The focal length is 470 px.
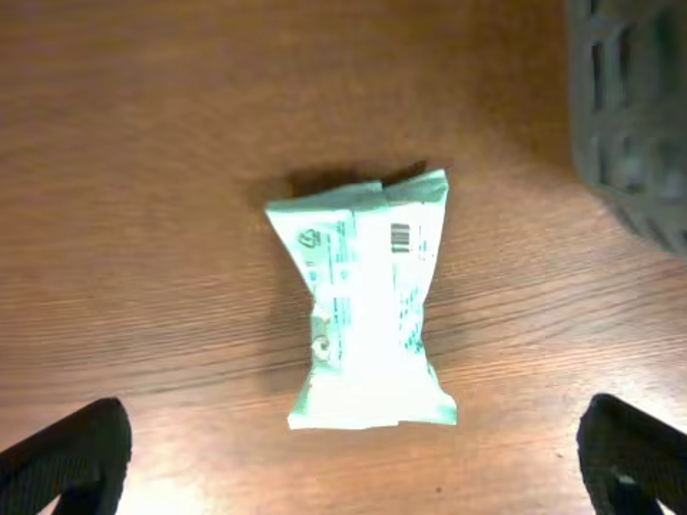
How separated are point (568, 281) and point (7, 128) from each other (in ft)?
0.969

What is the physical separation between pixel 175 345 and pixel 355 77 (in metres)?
0.168

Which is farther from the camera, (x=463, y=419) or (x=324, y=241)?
(x=463, y=419)

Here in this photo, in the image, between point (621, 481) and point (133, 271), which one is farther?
point (133, 271)

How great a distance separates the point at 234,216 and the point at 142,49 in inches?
3.50

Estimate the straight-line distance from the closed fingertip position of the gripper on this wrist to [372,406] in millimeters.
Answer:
142

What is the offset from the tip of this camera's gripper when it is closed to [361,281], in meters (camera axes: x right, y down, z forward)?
(0.005, -0.023, 0.117)

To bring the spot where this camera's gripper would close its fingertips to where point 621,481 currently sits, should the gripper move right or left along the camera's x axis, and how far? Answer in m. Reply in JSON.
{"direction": "right", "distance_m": 0.046}

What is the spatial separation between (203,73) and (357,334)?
0.144 meters

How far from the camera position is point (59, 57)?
8.83 inches

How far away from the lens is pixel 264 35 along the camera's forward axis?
0.221 m

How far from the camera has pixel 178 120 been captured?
9.05 inches

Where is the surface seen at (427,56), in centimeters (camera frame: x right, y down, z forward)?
(4.1, -9.7, 22.2)

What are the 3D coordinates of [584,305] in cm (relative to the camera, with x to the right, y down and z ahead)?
(13.2, 2.6, 24.8)

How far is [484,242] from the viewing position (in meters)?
0.241

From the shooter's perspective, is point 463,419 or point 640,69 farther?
point 463,419

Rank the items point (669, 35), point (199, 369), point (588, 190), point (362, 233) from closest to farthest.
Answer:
point (669, 35), point (362, 233), point (588, 190), point (199, 369)

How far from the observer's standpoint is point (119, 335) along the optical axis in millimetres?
254

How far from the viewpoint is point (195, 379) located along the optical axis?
25.9cm

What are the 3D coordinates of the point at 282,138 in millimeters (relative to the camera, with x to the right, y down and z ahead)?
(-30, -59, 231)

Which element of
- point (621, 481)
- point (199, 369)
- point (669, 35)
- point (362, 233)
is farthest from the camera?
point (199, 369)

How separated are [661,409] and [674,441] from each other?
0.239 metres

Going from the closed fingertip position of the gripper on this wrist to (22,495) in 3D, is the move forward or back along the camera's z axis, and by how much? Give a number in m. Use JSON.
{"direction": "back", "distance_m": 0.028}

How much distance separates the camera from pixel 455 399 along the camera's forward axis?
26.1 centimetres

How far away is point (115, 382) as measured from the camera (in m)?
0.260

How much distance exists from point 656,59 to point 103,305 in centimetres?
26.3

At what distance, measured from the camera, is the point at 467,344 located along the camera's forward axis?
25.3 centimetres
